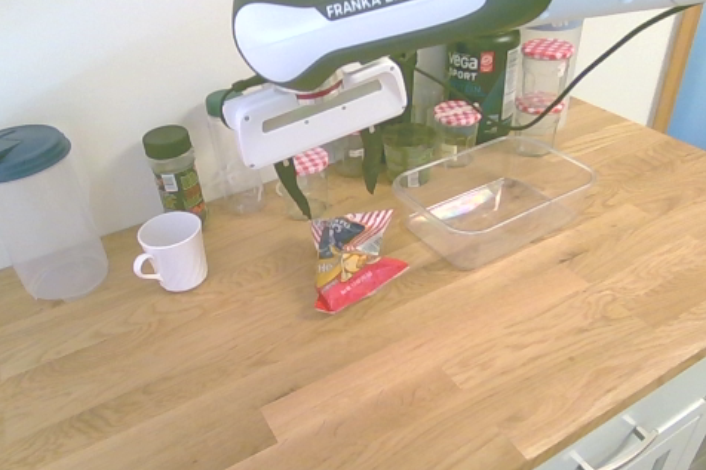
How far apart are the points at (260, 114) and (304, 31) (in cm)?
20.1
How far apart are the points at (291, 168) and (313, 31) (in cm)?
26.5
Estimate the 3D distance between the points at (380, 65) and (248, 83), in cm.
14.0
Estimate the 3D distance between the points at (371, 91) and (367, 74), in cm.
2.9
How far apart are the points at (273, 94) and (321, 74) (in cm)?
17.3
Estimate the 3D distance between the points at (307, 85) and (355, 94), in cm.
19.1
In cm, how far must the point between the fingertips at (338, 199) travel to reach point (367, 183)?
4.1
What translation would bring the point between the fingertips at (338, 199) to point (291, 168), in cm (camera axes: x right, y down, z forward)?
-5.4, -3.1, -6.8
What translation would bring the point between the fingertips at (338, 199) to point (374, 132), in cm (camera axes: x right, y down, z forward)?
4.2, -7.4, -5.1
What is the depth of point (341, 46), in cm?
41.4
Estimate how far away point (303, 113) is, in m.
0.632
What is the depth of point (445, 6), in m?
0.357
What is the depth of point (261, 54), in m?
0.447
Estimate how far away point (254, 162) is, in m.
0.640
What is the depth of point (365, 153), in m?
0.699
